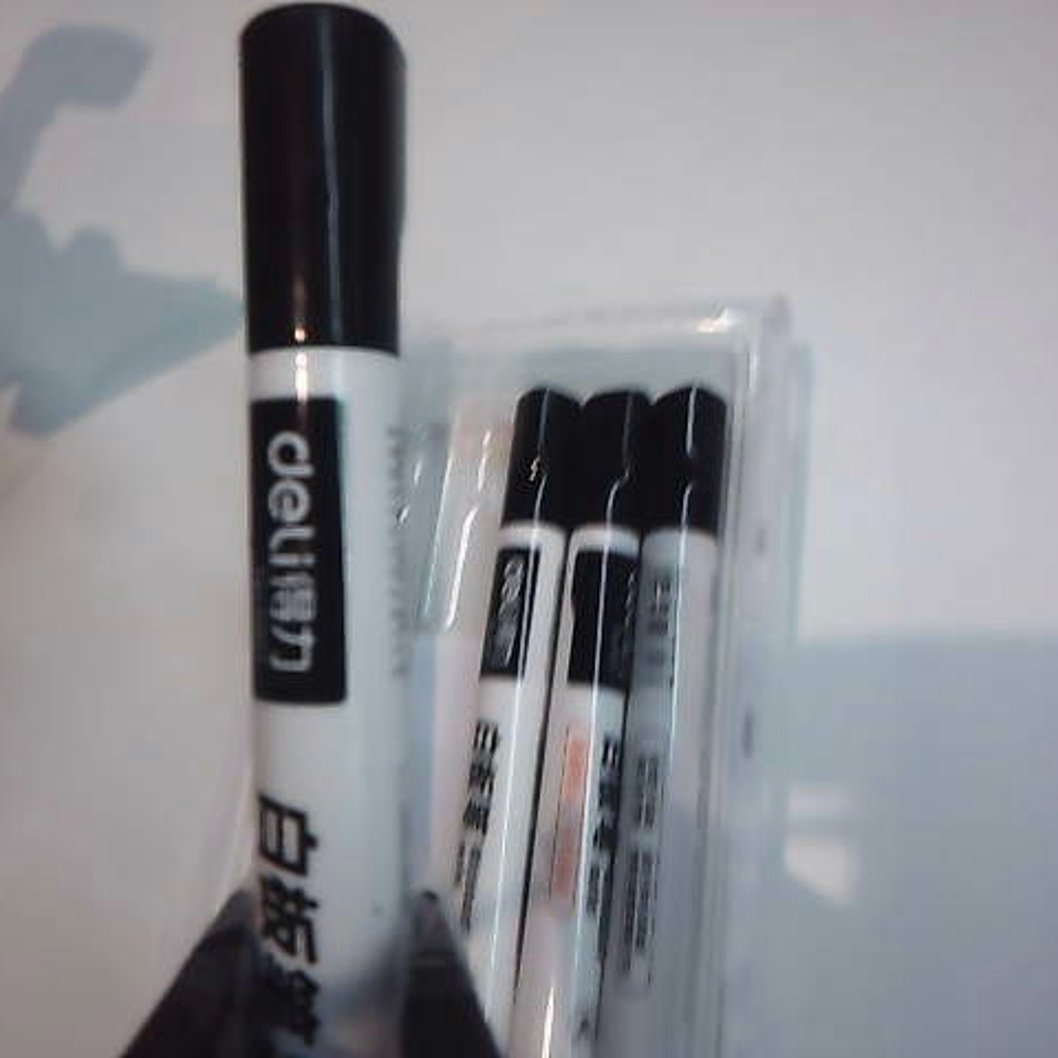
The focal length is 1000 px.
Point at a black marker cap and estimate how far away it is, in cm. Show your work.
Location: (318, 65)
Edge pixels: (243, 178), (402, 178)
Apparent size = 402 - 243 = 159 px
Real size ≈ 1.4 cm
Distance = focal length · real size / apparent size = 1000 · 1.4 / 159 = 8.8 cm
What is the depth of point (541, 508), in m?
0.211
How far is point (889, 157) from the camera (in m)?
0.226
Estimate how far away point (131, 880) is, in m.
0.234
